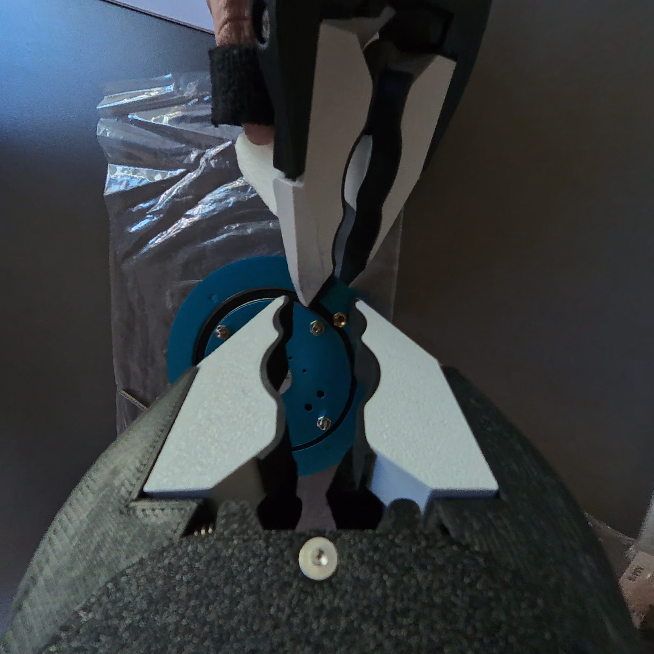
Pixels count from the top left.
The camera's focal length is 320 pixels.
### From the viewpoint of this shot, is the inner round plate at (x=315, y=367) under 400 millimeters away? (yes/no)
Yes.

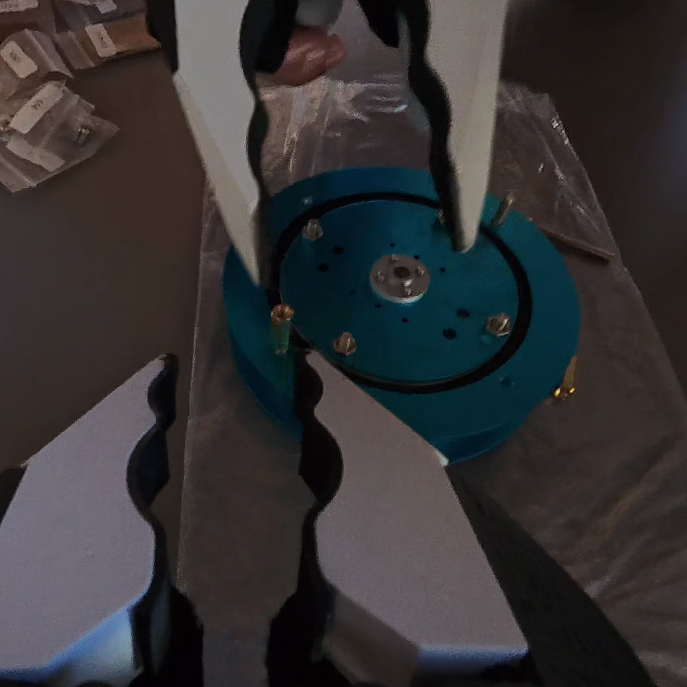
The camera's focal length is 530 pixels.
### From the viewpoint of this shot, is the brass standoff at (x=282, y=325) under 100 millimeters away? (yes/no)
No.

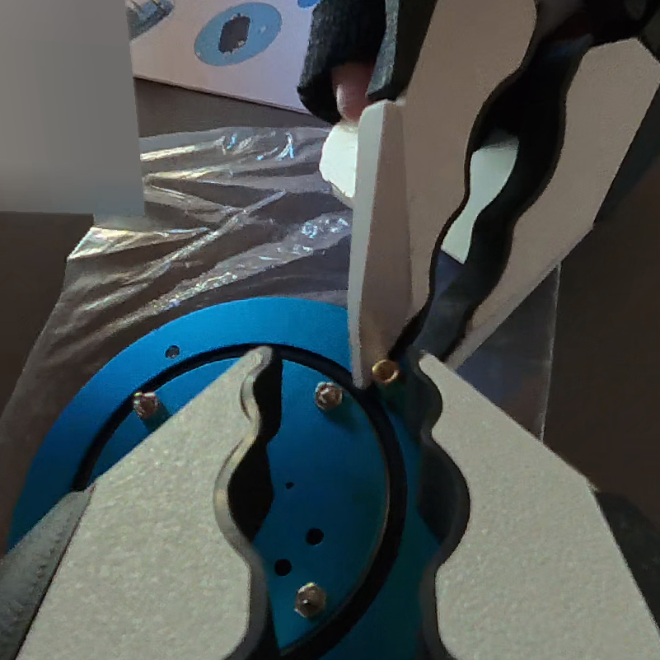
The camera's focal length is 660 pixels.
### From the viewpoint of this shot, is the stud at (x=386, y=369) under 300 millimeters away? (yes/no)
Yes.

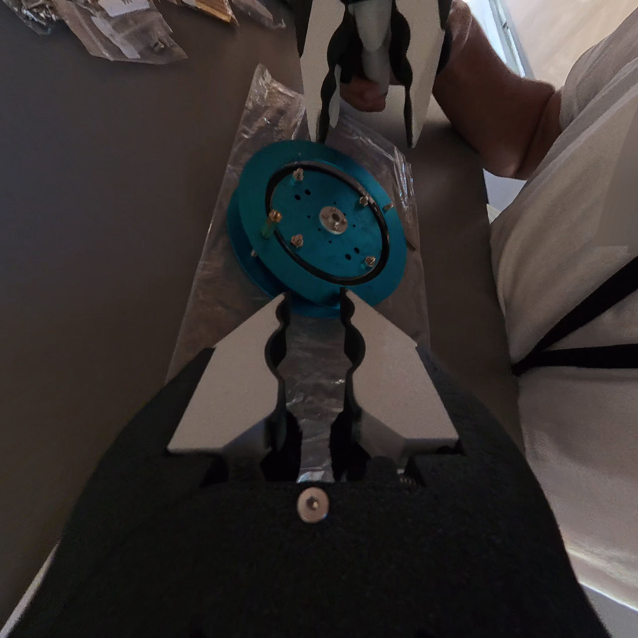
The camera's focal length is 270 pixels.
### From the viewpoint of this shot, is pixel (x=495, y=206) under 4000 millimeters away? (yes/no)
Yes.

